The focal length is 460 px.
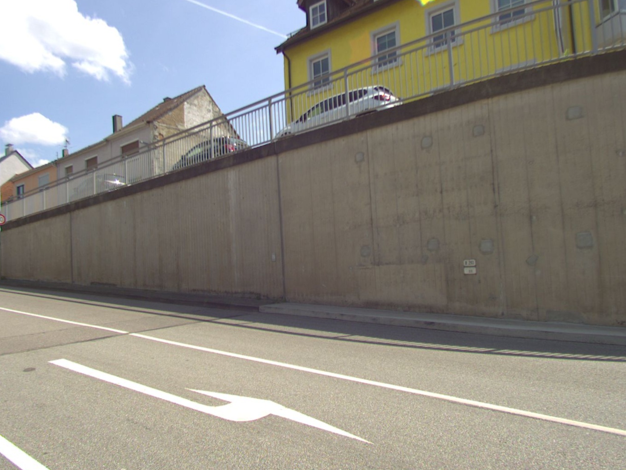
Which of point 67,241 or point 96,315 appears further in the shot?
point 67,241

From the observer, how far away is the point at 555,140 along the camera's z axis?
889cm

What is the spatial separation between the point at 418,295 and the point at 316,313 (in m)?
2.20

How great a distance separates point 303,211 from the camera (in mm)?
11767

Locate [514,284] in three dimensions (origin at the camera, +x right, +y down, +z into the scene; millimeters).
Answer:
(3751, 916, 9041)

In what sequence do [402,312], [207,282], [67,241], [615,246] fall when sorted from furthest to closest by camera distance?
[67,241]
[207,282]
[402,312]
[615,246]

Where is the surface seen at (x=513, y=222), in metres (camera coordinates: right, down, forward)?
(3.75, -0.22, 9.10)

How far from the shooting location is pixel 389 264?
1043 centimetres

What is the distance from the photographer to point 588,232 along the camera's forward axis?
8.63 m

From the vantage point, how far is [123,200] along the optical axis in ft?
54.9

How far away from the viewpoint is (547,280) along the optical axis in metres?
8.82

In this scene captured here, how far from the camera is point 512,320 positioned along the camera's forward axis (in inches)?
347

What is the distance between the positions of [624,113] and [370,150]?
4.60 meters

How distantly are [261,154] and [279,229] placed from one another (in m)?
2.08

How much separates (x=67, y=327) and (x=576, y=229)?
386 inches

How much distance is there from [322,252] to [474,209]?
12.0ft

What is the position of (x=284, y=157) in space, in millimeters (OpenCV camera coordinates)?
(-759, -1981, 12155)

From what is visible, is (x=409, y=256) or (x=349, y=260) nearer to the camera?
(x=409, y=256)

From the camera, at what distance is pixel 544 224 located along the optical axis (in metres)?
8.87

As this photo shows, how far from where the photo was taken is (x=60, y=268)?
19.6 m

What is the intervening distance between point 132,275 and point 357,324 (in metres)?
10.4

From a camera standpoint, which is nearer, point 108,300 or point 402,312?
point 402,312

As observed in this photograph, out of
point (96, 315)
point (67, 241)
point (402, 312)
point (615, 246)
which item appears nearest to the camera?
point (615, 246)
